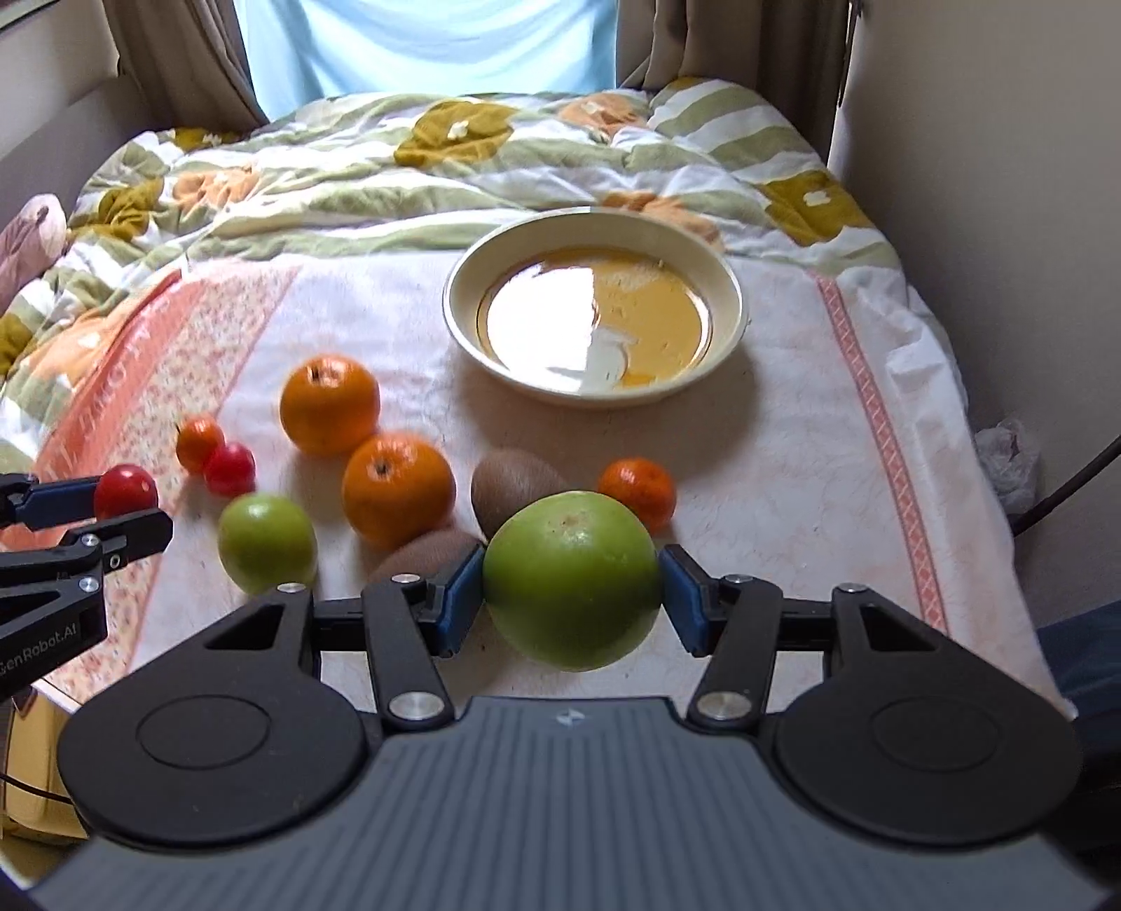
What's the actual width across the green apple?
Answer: 4.3 centimeters
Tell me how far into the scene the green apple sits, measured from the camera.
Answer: 11.4 centimeters
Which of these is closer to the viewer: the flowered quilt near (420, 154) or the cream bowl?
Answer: The cream bowl
